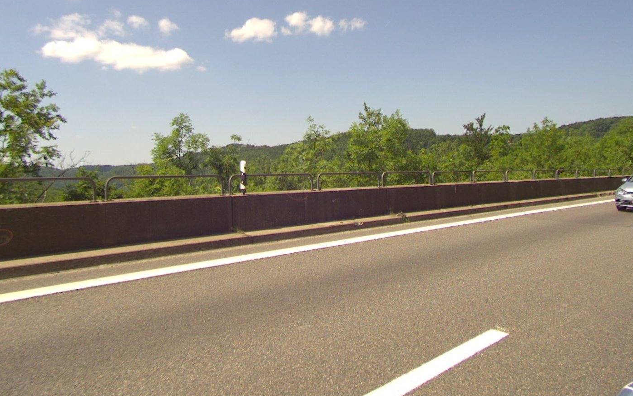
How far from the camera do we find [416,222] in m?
11.6

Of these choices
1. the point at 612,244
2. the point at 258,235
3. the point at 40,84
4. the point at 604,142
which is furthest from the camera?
the point at 604,142

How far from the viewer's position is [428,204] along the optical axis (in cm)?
1371

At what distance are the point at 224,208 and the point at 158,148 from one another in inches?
355

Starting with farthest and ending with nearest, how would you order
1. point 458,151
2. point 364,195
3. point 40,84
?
1. point 458,151
2. point 40,84
3. point 364,195

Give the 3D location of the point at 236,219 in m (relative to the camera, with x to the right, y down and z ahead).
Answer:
(-1.61, 0.41, 8.92)

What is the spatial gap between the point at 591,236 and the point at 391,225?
159 inches

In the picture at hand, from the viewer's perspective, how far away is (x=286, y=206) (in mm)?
9811

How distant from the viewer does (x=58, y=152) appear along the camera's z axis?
514 inches

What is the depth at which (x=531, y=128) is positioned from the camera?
3510 centimetres

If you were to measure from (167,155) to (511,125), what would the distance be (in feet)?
127

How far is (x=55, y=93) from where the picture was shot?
51.0 feet

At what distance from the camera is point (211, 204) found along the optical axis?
8500mm

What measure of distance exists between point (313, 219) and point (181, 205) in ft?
11.0

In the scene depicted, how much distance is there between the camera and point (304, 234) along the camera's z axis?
368 inches

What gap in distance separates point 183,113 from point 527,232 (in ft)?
41.0

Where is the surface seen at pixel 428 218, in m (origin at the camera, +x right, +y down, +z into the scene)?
(2.95, 0.51, 12.36)

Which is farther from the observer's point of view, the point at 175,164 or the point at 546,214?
the point at 175,164

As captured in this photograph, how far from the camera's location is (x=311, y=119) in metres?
20.4

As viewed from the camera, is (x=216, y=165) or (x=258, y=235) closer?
(x=258, y=235)

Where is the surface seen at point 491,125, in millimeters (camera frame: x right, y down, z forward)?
(17660, -7166, 47297)

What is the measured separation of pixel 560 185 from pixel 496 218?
969 cm

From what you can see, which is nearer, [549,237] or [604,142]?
[549,237]
